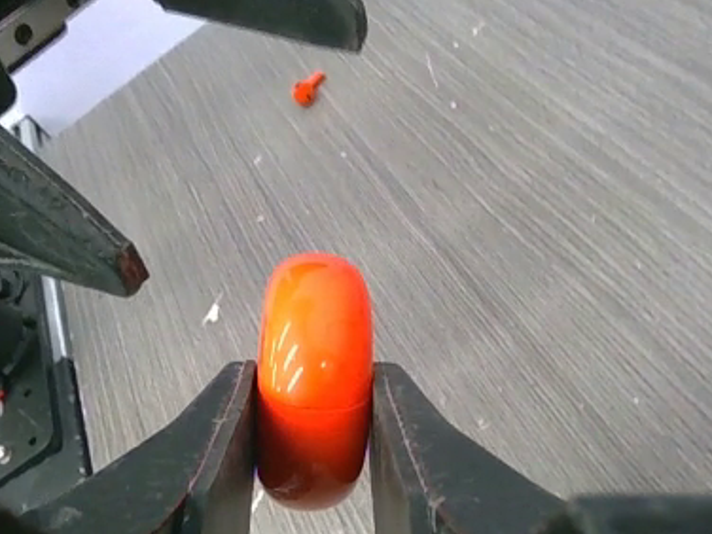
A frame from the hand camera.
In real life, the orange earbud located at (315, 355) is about 1.8 inches long.
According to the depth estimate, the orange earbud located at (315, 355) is 4.9 inches from the camera.
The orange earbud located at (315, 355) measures 0.8 inches across.
